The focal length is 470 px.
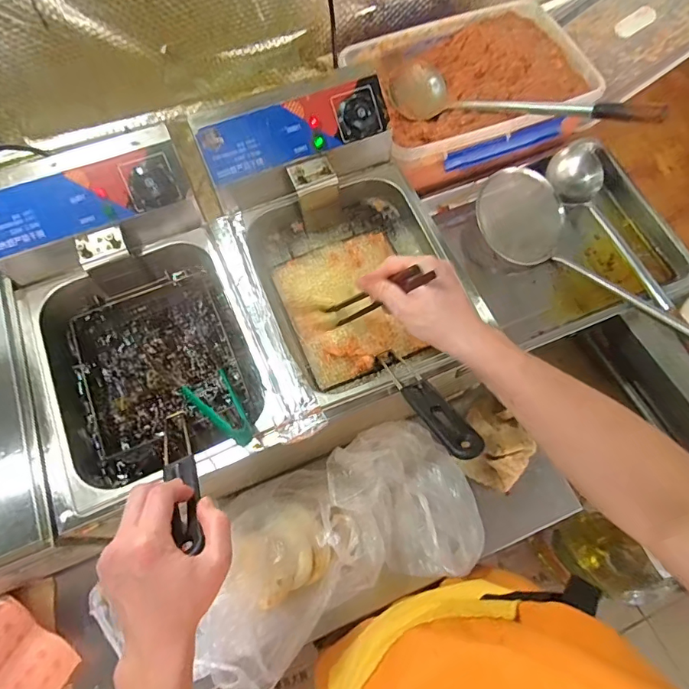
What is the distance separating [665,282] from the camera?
824mm

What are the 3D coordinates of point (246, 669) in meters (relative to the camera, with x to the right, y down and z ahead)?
(-0.109, 0.362, 0.512)

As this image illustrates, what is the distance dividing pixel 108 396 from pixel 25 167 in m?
0.296

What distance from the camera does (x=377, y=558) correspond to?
58.7 cm

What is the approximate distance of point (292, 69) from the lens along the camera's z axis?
882 mm

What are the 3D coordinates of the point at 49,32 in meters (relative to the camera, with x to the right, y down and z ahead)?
(-0.415, -0.437, 0.674)

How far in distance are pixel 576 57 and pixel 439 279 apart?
65.6 centimetres

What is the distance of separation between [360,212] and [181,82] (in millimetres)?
407

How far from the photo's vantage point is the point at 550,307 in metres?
0.837

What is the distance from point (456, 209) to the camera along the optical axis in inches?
34.09

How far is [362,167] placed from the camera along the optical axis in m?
0.712

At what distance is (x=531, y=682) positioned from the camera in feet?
0.871

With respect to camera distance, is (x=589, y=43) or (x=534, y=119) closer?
(x=534, y=119)

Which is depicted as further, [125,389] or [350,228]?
[350,228]

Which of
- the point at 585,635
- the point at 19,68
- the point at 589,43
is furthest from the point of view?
the point at 589,43

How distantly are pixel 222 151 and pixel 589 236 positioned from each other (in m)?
0.647

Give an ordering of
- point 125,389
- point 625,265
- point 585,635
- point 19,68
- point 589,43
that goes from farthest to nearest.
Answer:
1. point 589,43
2. point 625,265
3. point 19,68
4. point 125,389
5. point 585,635

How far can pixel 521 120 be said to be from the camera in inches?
30.37

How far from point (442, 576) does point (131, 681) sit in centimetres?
42.2

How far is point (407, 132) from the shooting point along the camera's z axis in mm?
843

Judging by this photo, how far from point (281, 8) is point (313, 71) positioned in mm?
123

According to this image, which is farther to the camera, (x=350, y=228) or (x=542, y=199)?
(x=542, y=199)

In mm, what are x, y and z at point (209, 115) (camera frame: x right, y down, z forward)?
(-178, -301, 628)
